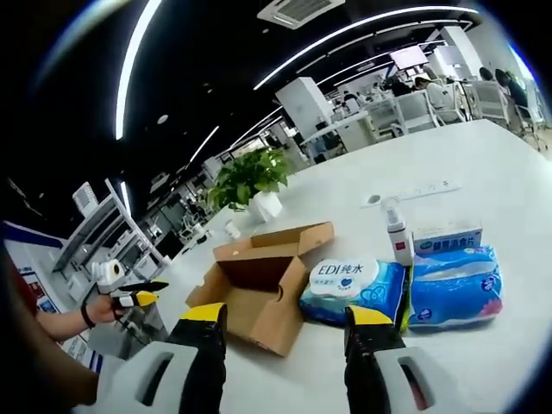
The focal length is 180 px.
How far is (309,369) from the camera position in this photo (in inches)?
7.75

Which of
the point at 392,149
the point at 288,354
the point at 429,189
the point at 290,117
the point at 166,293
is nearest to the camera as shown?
the point at 288,354

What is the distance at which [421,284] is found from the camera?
0.159 m

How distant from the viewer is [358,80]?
4.438 m

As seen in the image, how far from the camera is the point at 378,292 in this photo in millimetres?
189

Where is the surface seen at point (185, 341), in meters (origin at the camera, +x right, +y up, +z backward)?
(-0.044, -0.053, -0.059)

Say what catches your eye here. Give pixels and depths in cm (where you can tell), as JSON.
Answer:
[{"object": "wet-wipe pack", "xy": [354, 286], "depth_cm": 20.5}, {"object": "flat white carton", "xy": [447, 238]}, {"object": "small spray bottle", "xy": [397, 235], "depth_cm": 22.1}, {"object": "blue tissue pack", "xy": [453, 289]}]

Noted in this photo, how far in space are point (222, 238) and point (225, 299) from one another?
1.809 ft

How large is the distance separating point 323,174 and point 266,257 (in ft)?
2.204

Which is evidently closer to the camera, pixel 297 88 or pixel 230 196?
pixel 230 196

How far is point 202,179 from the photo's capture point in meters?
5.753

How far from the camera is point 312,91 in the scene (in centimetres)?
434.4

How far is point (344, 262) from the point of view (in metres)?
0.255

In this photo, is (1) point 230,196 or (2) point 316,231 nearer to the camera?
(2) point 316,231

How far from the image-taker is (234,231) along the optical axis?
813 mm

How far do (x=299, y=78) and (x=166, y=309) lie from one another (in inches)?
228.52

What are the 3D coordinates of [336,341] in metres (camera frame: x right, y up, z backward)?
(0.075, -0.174, -0.216)

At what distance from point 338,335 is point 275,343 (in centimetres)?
9.3
